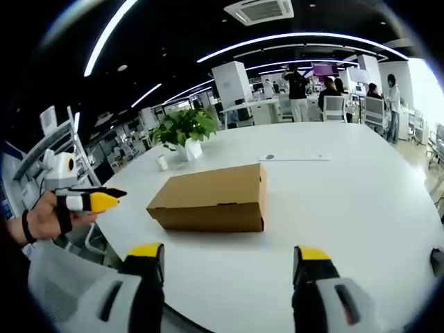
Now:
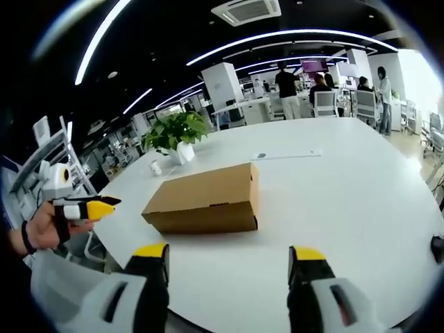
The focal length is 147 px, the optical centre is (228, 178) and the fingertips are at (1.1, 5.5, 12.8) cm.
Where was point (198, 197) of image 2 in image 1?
[205, 195]
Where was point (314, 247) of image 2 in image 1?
[319, 247]
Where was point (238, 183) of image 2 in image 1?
[246, 183]
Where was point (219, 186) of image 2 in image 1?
[227, 186]
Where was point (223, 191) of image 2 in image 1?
[231, 191]
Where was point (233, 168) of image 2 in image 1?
[241, 168]
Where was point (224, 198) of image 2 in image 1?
[232, 197]
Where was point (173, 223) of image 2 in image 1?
[178, 220]
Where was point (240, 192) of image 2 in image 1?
[249, 193]
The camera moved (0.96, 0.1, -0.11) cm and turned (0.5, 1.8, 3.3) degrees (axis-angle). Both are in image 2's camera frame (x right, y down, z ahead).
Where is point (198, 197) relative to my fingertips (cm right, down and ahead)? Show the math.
In image 1: (205, 195)
Lens distortion: small
Without the rotation = (205, 195) rotated by (-0.5, -1.8, -3.3) degrees = (201, 198)
Disparity in x = 201 - 198 = 3 px, too small to triangulate
Estimated depth ~ 32.0 cm
Right of the camera ~ -6.7 cm
Down from the camera ~ 4.2 cm
From the fingertips = (right, down, depth) - fingertips = (-6.7, 4.2, 32.0) - (1.1, 5.5, 12.8) = (-7.8, -1.3, 19.2) cm
If I closed now, would that point be between the fingertips? no
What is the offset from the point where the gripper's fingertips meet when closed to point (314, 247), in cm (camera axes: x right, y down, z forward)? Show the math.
In image 1: (319, 247)
Lens distortion: too large to triangulate
Estimated depth ~ 22.1 cm
Right of the camera ~ 16.4 cm
Down from the camera ~ 13.1 cm
From the fingertips = (right, down, depth) - fingertips = (16.4, 13.1, 22.1) - (1.1, 5.5, 12.8) = (15.3, 7.6, 9.3) cm
If I closed now, would that point be between the fingertips? no
